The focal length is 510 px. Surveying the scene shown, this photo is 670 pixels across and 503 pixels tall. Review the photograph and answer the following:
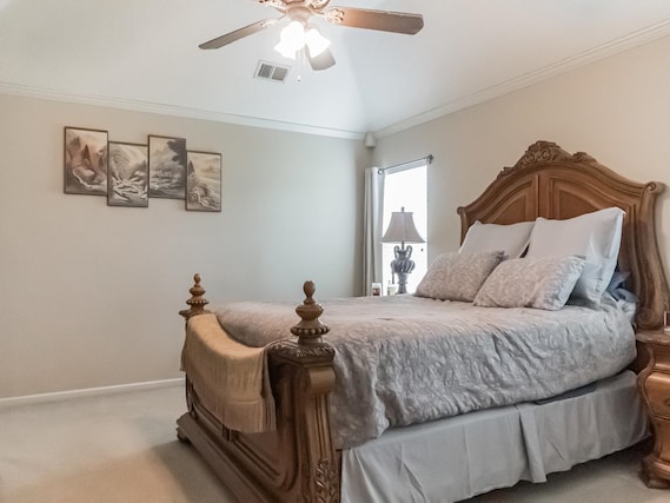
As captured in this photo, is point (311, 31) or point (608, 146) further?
point (608, 146)

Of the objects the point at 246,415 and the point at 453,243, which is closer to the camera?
the point at 246,415

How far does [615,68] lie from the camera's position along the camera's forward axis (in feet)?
10.7

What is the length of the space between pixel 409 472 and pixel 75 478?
178cm

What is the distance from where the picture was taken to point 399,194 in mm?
5368

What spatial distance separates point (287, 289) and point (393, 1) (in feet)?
9.20

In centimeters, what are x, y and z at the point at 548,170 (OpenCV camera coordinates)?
(154, -59, 365)

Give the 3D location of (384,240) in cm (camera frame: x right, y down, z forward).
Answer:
(45, -10, 466)

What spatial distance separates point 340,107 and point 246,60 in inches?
44.3

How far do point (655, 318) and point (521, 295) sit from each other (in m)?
0.81

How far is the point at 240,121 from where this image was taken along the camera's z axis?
5020 mm

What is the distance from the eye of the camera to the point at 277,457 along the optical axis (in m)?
2.07

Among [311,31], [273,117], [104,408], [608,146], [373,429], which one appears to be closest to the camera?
[373,429]

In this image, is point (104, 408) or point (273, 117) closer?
point (104, 408)

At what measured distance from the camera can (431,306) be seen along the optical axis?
3178 mm

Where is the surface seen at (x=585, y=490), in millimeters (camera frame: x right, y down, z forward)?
(1207, 1150, 2424)

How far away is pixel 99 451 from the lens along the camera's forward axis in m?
3.03

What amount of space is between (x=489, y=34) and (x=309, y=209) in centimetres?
243

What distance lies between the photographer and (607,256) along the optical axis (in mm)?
2940

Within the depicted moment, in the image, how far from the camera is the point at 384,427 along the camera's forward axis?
1923 mm

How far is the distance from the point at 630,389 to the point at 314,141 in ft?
12.4

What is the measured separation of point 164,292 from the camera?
4645 mm

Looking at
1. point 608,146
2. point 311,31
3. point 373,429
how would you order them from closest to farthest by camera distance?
1. point 373,429
2. point 311,31
3. point 608,146
